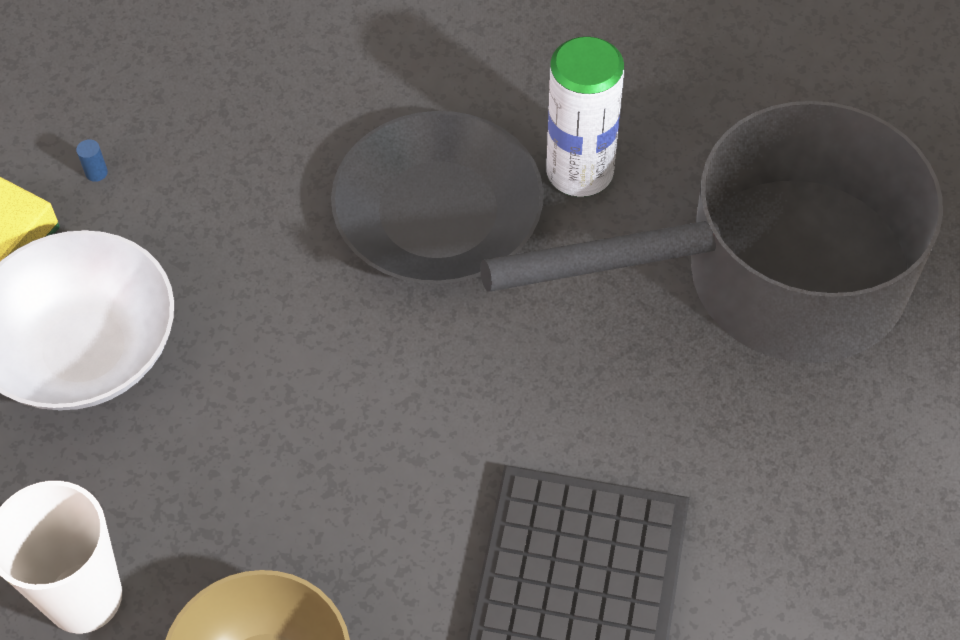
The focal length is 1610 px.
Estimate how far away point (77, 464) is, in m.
1.14
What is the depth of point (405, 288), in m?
1.22
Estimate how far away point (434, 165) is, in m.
1.27
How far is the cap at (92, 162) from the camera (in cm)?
131.0
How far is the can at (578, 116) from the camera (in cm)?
117.3
